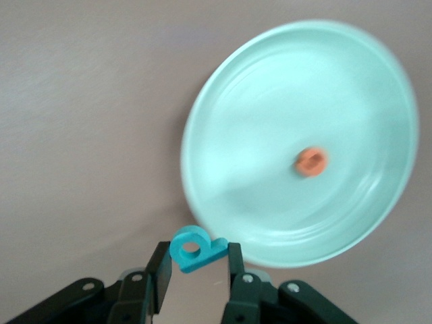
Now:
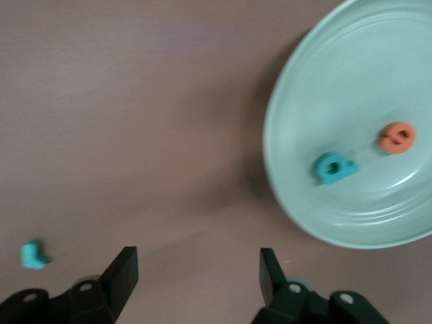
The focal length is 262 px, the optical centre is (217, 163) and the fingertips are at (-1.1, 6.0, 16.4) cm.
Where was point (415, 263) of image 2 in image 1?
[341, 277]
